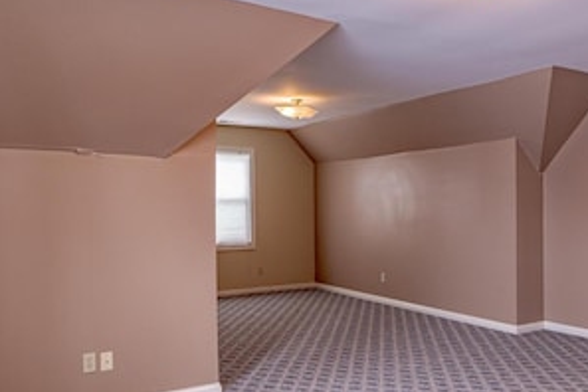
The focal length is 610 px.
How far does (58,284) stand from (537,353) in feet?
12.2

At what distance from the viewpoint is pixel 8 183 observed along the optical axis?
3.81 metres

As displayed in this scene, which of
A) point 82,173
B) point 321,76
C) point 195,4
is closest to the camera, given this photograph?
point 195,4

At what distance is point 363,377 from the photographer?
4.45 meters

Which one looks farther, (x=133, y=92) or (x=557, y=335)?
(x=557, y=335)

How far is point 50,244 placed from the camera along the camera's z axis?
3.88m

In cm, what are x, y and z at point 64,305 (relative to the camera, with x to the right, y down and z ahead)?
(-135, 67, 390)

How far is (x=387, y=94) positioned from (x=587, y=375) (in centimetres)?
312

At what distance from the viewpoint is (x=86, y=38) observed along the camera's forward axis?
3.34 m

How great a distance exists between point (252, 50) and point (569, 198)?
12.1ft

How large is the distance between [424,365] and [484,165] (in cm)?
250

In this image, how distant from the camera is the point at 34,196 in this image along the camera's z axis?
3859 millimetres

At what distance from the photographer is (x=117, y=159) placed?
404 centimetres

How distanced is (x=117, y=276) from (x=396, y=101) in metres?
3.52

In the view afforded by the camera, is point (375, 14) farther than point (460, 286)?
No

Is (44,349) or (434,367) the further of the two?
(434,367)

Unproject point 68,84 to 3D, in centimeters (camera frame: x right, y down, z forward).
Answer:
(-119, -60, 354)

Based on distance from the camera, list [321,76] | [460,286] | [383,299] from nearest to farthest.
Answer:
[321,76]
[460,286]
[383,299]

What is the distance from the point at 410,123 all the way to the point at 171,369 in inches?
152

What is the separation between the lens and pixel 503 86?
526 centimetres

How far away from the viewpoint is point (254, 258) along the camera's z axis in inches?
349

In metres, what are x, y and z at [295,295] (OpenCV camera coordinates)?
(0.07, 1.41, 8.60)

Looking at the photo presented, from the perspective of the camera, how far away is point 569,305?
5667 millimetres
